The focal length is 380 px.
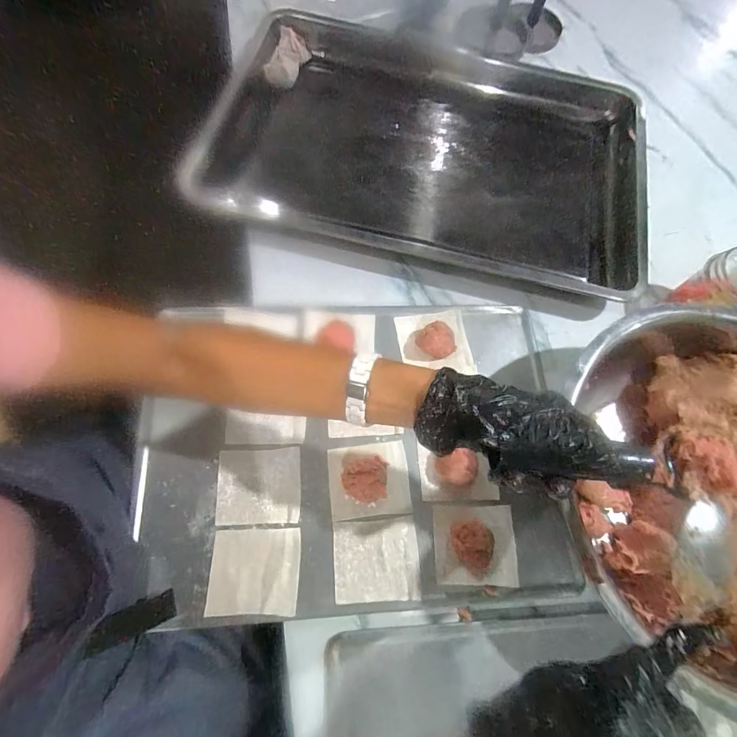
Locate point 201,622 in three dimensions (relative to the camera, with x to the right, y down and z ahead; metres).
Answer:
(-0.156, 0.236, 0.351)

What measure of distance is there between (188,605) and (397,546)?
20.5 centimetres

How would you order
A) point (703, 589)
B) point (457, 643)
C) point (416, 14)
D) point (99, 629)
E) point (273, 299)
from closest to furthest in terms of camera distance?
1. point (703, 589)
2. point (99, 629)
3. point (457, 643)
4. point (273, 299)
5. point (416, 14)

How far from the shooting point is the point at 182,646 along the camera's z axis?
372mm

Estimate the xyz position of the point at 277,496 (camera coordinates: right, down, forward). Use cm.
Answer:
(-9.5, 13.4, 39.5)

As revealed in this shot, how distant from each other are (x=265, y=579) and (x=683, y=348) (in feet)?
1.72

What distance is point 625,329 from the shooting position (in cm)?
37.1

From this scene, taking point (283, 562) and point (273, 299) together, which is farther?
point (273, 299)

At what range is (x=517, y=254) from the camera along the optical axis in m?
0.51

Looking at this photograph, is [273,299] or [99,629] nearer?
[99,629]

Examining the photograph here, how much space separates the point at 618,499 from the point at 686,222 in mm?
435

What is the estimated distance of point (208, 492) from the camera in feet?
1.29

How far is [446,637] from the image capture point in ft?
1.19

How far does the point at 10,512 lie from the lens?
0.22 m

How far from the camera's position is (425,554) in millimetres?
384

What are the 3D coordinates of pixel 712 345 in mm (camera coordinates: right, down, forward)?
(385, -25, 421)

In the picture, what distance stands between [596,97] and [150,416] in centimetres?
77.4

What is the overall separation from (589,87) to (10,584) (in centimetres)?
86.8

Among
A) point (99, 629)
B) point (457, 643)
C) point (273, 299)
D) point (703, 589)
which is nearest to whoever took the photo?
point (703, 589)

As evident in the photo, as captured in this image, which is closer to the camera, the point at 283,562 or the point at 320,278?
the point at 283,562

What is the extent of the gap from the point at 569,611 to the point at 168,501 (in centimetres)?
41.9

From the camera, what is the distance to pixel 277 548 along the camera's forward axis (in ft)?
1.24

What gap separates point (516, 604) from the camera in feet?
1.23
